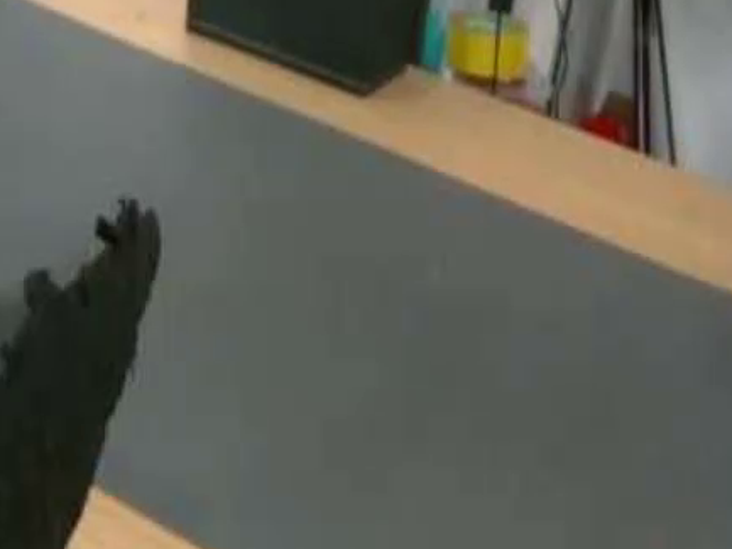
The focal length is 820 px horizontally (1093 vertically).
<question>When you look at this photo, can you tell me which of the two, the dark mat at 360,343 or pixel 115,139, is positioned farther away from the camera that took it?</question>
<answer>pixel 115,139</answer>
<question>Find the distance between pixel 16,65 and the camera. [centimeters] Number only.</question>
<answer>66.5</answer>
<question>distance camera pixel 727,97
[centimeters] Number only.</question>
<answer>300.6</answer>
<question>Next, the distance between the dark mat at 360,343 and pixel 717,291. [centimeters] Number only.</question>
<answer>30.3</answer>
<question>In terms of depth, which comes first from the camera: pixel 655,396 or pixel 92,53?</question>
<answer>pixel 655,396</answer>
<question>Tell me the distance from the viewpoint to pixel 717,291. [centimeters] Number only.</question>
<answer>59.9</answer>
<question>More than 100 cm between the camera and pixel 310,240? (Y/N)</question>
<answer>N.</answer>
